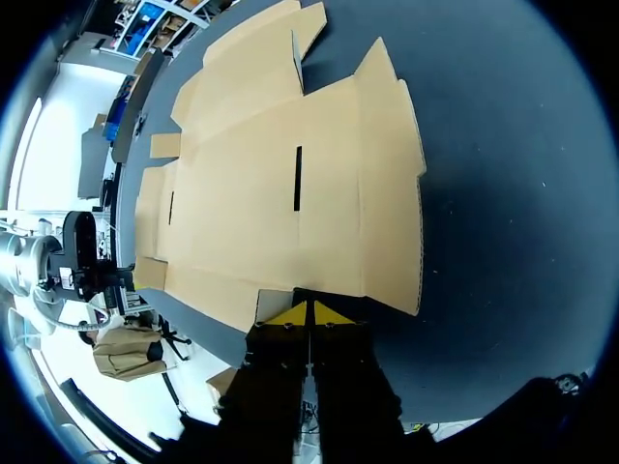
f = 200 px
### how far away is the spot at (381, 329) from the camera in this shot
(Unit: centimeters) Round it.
11

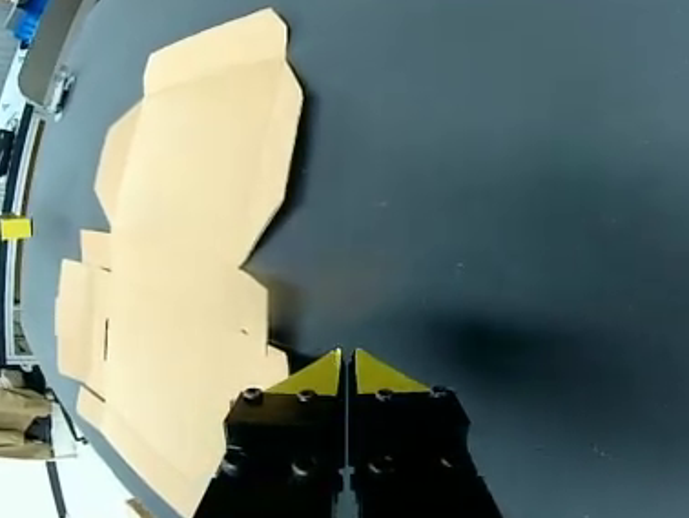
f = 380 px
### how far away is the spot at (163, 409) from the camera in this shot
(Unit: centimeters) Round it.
27

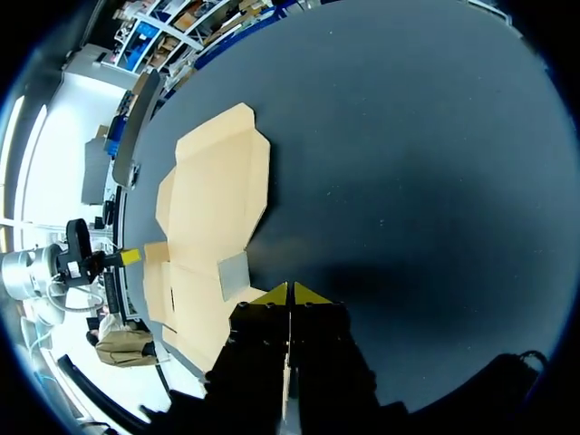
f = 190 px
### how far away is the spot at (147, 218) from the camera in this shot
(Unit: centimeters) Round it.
36

